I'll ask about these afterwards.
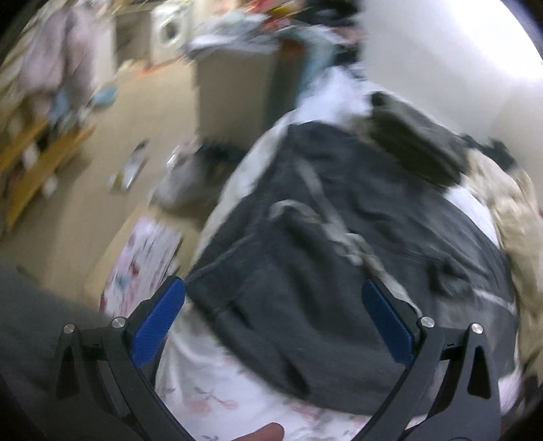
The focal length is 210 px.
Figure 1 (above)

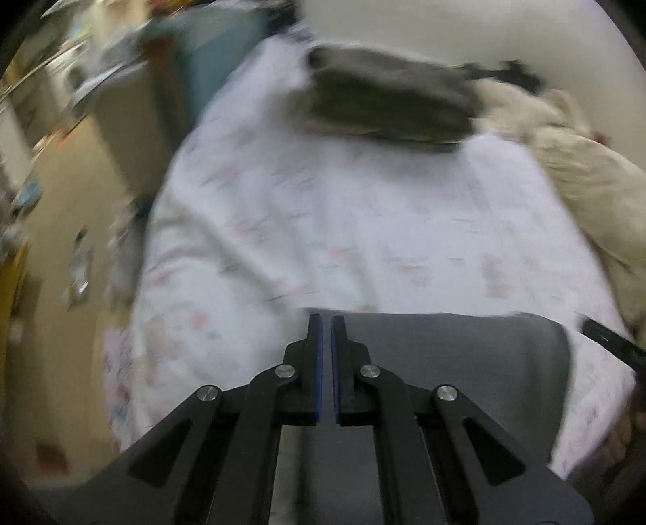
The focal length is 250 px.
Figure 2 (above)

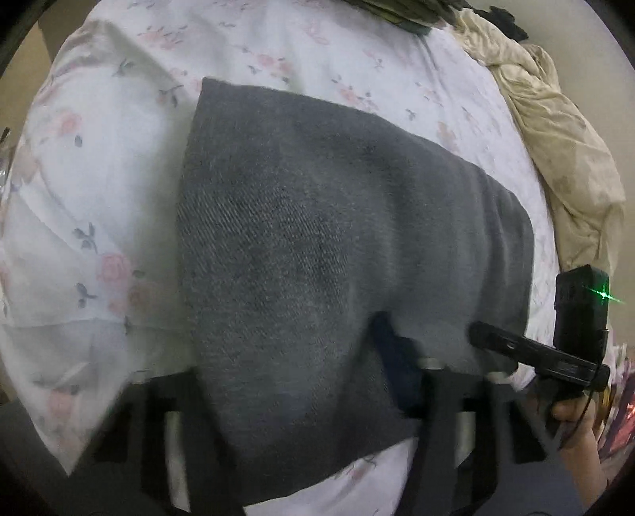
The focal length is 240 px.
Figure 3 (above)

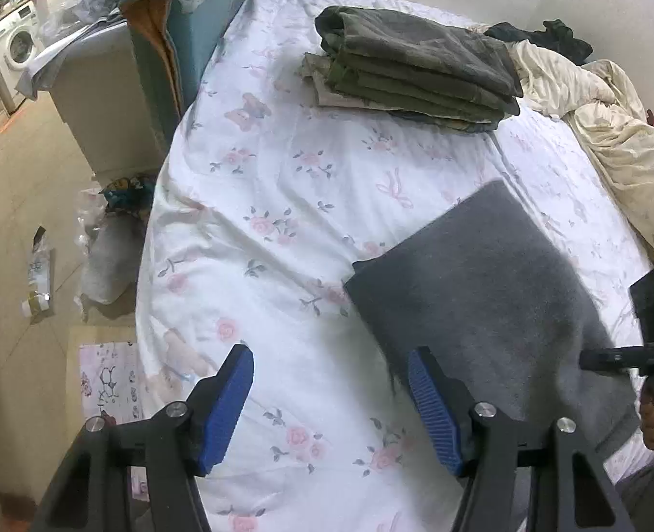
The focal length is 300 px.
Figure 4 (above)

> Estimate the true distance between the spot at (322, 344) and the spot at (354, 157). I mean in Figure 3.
86 millimetres or so.
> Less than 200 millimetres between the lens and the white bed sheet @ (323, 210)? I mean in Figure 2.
no
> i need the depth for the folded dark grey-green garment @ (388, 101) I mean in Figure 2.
Roughly 302 millimetres from the viewpoint.
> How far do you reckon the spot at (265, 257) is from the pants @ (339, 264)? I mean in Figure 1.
My estimate is 90 millimetres.
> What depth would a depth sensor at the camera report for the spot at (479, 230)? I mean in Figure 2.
Estimated at 327 millimetres.
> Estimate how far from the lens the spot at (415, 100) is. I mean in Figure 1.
Maybe 1120 millimetres.
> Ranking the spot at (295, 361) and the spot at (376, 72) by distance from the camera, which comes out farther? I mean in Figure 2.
The spot at (376, 72) is further.
